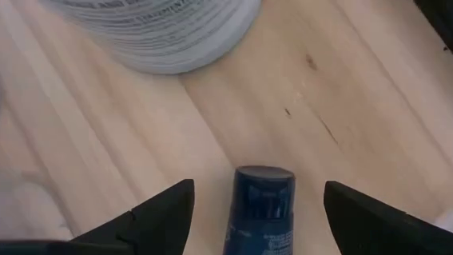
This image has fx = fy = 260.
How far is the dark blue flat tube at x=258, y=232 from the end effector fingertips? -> The dark blue flat tube at x=258, y=232 is 1.9cm away.
